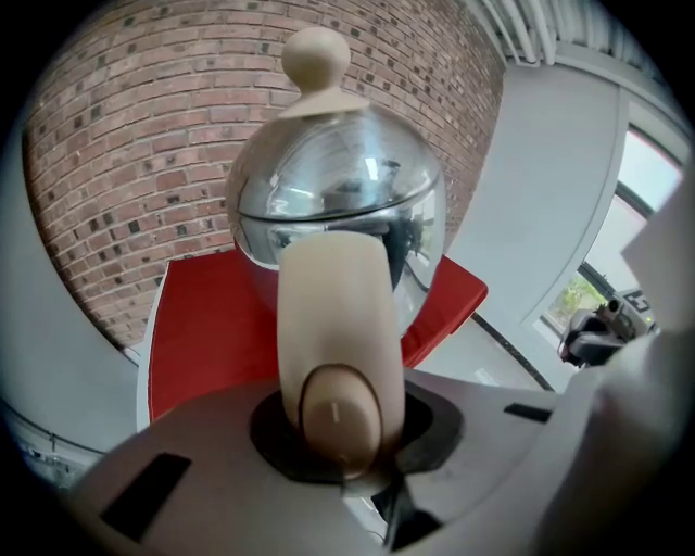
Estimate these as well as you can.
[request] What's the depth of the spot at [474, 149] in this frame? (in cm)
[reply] The spot at [474, 149] sits 89.8 centimetres from the camera.
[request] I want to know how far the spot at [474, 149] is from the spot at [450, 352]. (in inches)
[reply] Between the spot at [474, 149] and the spot at [450, 352], the distance is 64.9 inches.
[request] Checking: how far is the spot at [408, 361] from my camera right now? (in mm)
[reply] The camera sees the spot at [408, 361] at a depth of 338 millimetres.
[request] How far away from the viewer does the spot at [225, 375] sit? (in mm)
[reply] In this image, the depth of the spot at [225, 375] is roughly 237 millimetres.
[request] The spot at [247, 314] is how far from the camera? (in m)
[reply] The depth of the spot at [247, 314] is 0.353 metres.
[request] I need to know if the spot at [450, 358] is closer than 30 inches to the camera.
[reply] no
